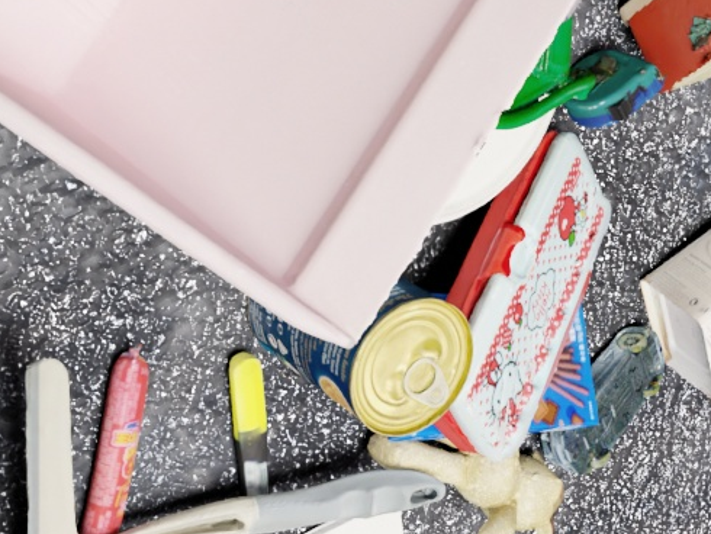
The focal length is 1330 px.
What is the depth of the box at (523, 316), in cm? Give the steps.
Edges: (579, 140), (453, 445)
Actual size: about 19.5 cm
Apparent size = sqrt((579 - 453)^2 + (445 - 140)^2) = 330 px
Depth = focal length * actual size / apparent size = 1330 * 19.5 / 330 = 78.6 cm
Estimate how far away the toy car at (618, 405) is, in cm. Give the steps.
Edges: (654, 333), (559, 469)
Actual size: about 11.5 cm
Apparent size = sqrt((654 - 559)^2 + (469 - 333)^2) = 166 px
Depth = focal length * actual size / apparent size = 1330 * 11.5 / 166 = 92.1 cm
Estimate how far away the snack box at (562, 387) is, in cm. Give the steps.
Edges: (392, 440), (582, 310)
Actual size: about 14.2 cm
Apparent size = sqrt((582 - 392)^2 + (440 - 310)^2) = 230 px
Depth = focal length * actual size / apparent size = 1330 * 14.2 / 230 = 82.1 cm
